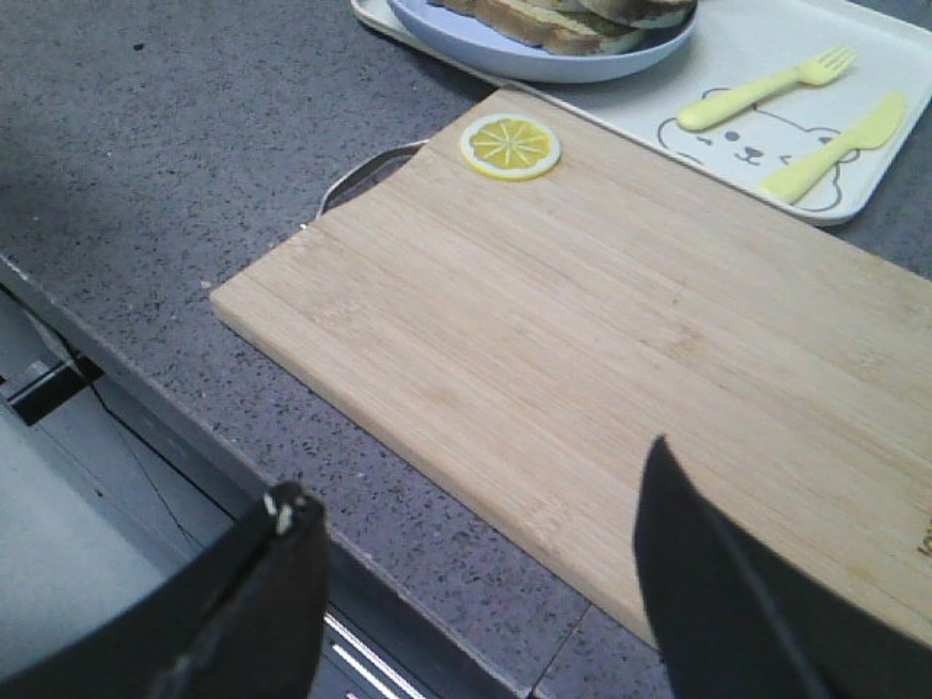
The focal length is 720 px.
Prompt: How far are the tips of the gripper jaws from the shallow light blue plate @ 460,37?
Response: roughly 389 mm

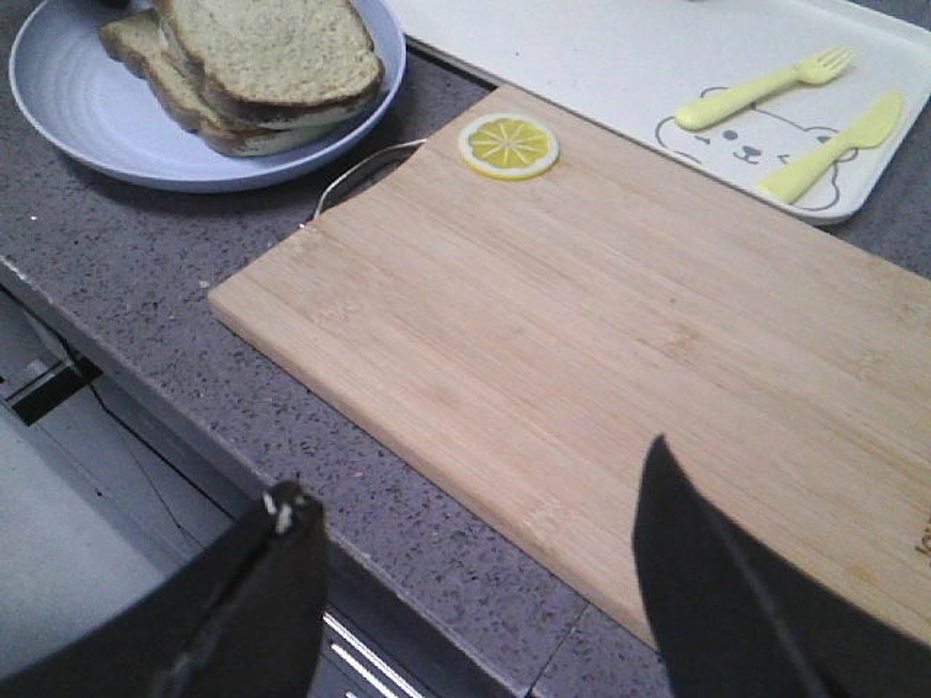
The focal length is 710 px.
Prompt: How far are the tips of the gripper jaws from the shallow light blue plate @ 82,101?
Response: roughly 441 mm

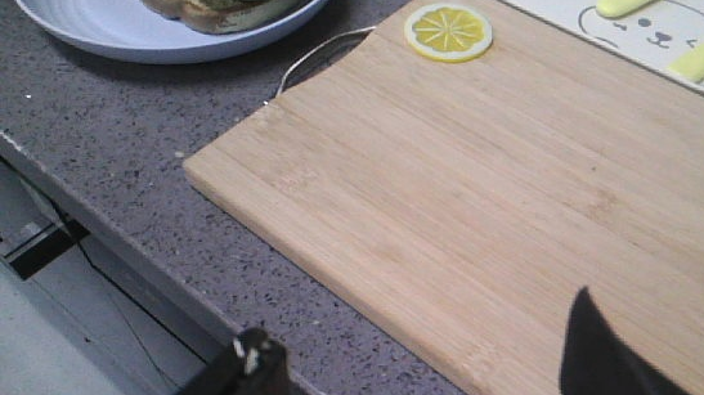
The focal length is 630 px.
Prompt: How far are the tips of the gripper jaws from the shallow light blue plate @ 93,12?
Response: roughly 415 mm

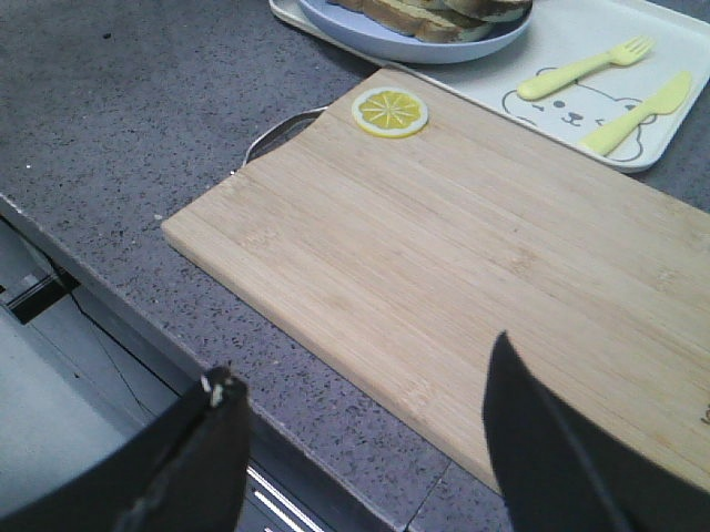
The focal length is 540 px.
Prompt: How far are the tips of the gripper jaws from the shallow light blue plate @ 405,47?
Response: roughly 373 mm

